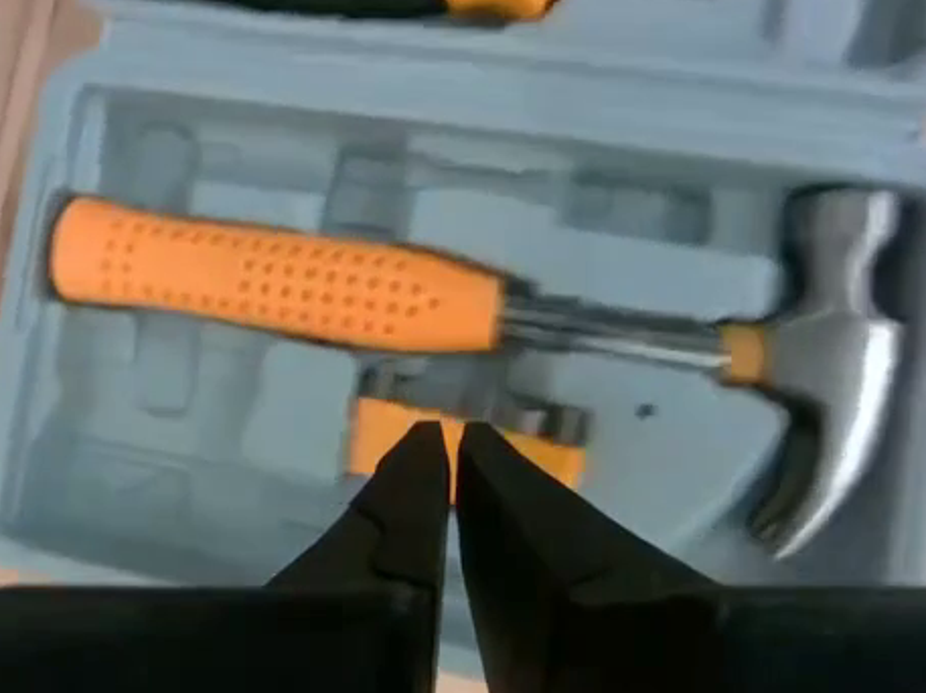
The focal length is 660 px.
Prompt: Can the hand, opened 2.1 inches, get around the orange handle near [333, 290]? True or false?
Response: True

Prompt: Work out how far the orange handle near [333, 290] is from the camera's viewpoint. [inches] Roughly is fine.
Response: It's 6 inches away.

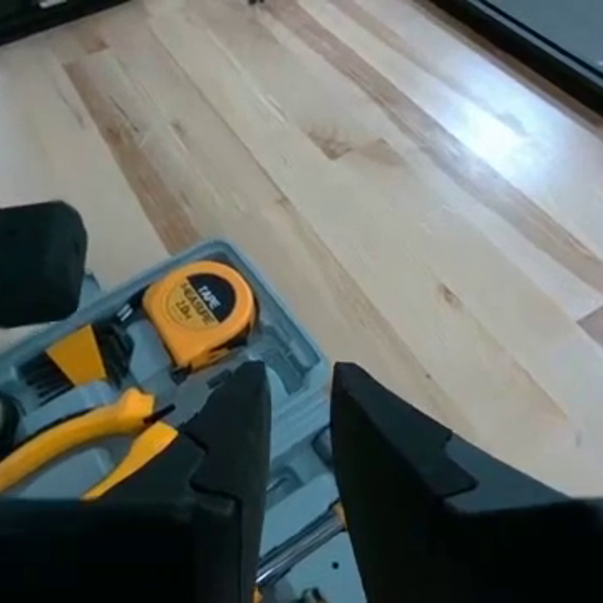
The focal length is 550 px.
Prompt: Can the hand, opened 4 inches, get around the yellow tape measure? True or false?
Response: True

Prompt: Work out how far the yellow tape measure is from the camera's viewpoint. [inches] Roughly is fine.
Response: It's 12 inches away.

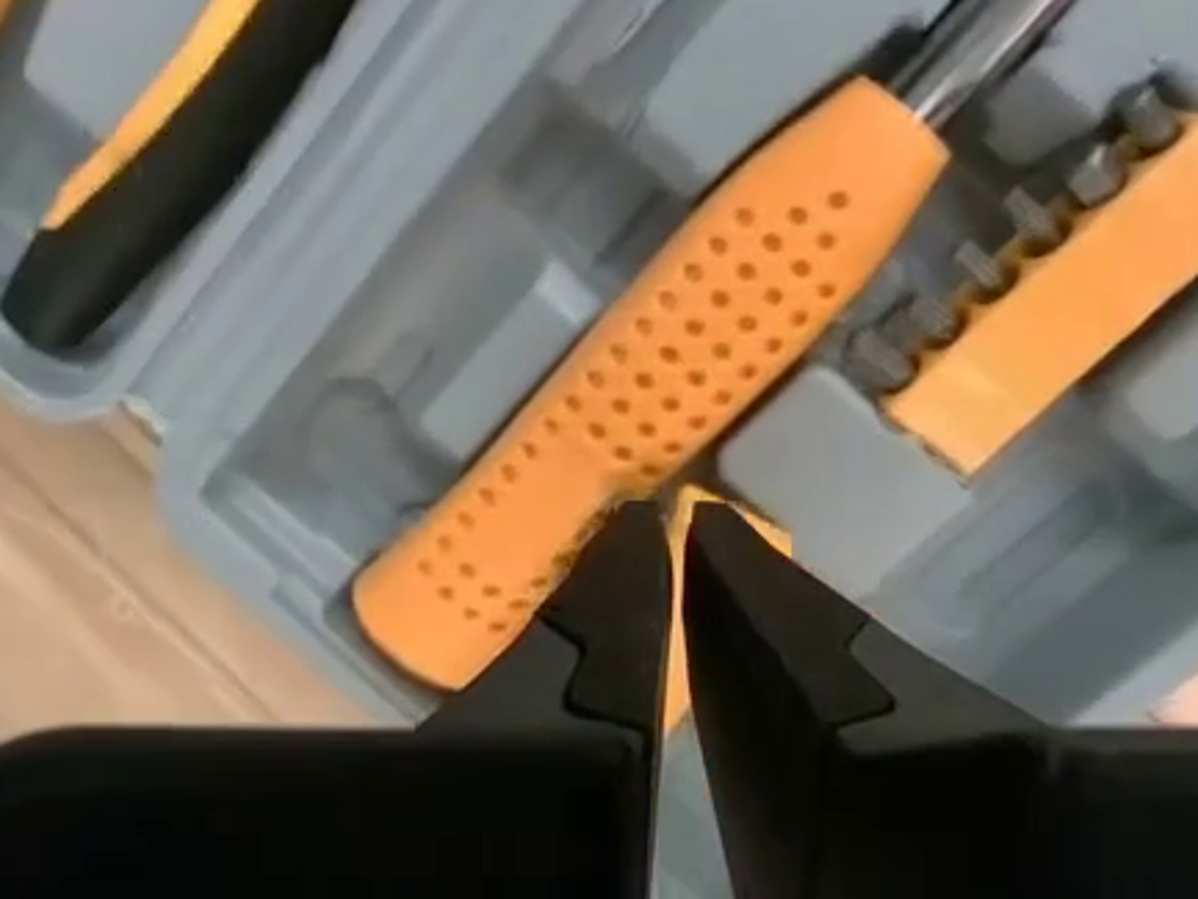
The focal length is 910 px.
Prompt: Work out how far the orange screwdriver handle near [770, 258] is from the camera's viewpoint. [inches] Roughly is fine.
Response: It's 4 inches away.

